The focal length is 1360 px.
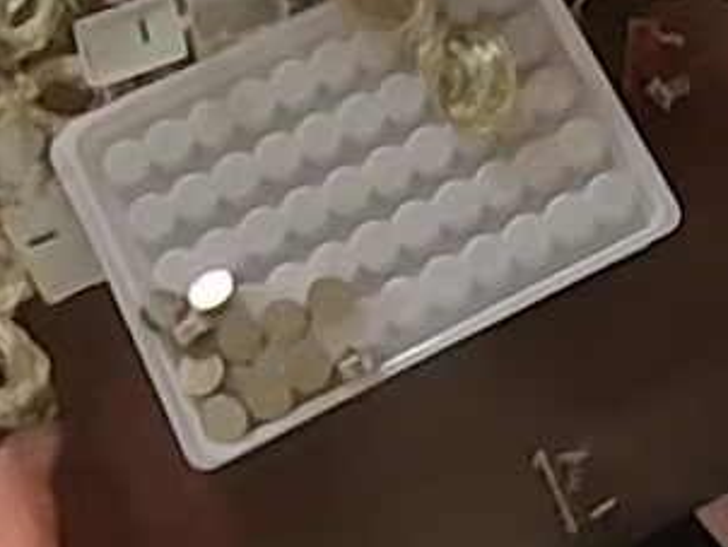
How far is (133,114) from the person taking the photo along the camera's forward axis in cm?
35.6

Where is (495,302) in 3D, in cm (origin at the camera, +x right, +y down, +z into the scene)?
(3.3, 0.7, 33.8)

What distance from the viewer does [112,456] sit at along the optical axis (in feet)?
1.161

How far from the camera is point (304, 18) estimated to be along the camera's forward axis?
357 mm

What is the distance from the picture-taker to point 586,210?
13.34 inches

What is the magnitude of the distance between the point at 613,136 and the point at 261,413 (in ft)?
0.364

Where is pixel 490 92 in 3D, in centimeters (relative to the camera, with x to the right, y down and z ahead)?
(3.1, -4.5, 33.3)

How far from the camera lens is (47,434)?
0.353m

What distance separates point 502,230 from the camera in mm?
342

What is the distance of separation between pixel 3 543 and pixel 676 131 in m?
0.197

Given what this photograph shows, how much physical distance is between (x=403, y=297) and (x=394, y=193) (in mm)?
27

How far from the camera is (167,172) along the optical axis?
35.5cm

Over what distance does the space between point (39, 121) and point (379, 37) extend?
0.307 feet

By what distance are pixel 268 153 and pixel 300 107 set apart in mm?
14

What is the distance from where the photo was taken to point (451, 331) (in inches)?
13.31

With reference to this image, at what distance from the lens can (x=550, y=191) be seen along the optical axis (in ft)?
1.120

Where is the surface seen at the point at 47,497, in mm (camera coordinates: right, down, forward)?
(-75, 54, 344)

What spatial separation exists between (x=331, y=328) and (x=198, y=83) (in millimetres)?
74
